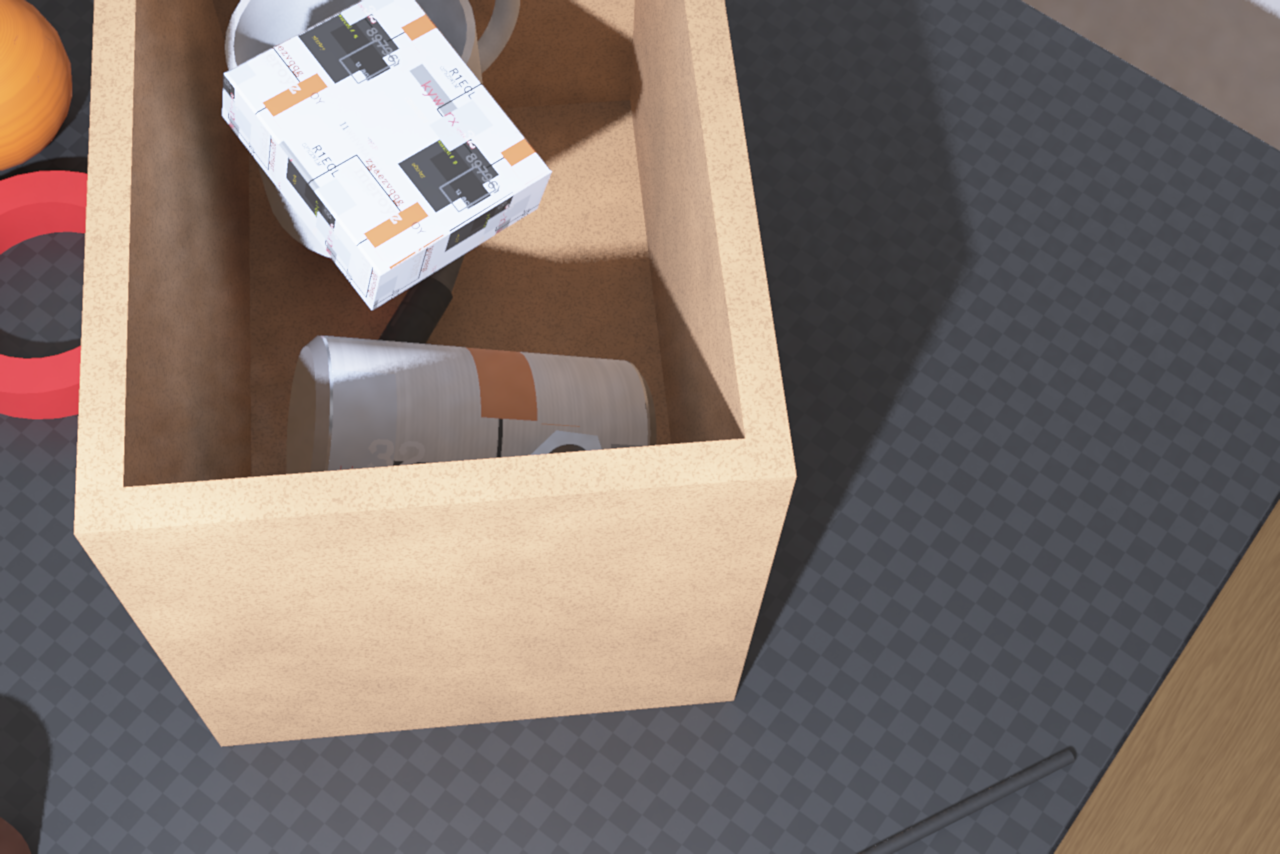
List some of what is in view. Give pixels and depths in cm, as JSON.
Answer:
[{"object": "box", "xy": [384, 144], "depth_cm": 58.4}]

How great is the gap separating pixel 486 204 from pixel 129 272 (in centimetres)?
12.3

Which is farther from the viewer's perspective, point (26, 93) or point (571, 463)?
point (26, 93)

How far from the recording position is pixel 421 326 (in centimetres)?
74.1

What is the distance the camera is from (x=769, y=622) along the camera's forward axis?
2.326 ft

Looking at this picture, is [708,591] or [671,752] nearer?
[708,591]

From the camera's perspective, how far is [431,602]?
0.56m

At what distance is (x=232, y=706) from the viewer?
2.086 ft

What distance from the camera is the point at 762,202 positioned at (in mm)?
794

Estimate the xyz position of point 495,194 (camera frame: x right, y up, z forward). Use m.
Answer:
(-0.048, 0.078, 0.587)

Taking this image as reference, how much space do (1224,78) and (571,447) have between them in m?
0.80

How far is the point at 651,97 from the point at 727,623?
224 mm

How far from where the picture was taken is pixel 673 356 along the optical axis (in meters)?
0.70

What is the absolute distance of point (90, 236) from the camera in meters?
0.52

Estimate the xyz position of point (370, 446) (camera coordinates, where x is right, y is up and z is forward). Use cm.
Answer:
(-9.0, -0.7, 58.9)

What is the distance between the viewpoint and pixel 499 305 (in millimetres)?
764

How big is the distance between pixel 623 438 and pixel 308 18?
8.49 inches

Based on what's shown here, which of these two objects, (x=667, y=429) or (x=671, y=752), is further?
(x=667, y=429)
